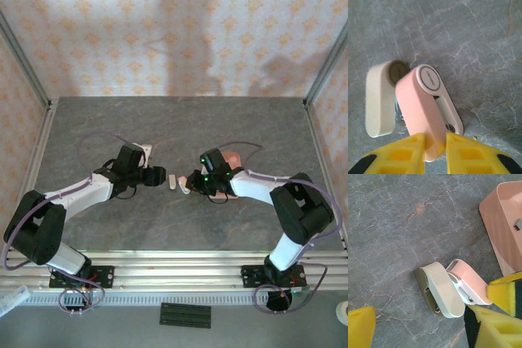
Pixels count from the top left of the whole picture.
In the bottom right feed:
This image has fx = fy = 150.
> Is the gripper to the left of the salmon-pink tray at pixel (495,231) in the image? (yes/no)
Yes
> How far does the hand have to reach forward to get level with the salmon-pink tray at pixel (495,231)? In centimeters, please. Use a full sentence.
The remaining forward travel before the fingers are even with the salmon-pink tray at pixel (495,231) is 16 cm.
